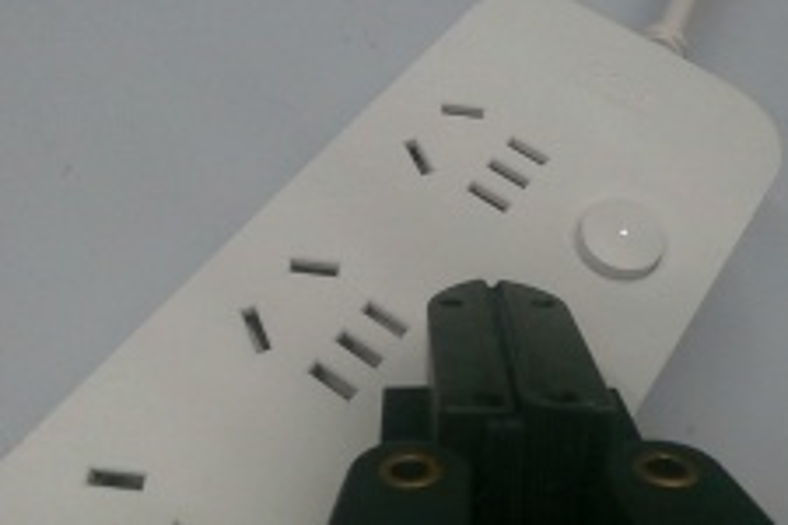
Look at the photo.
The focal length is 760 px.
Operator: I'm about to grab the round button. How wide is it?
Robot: Roughly 1.5 cm.
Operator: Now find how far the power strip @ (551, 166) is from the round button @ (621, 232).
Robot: Roughly 1.7 cm.
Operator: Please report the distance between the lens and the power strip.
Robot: Roughly 13.2 cm.
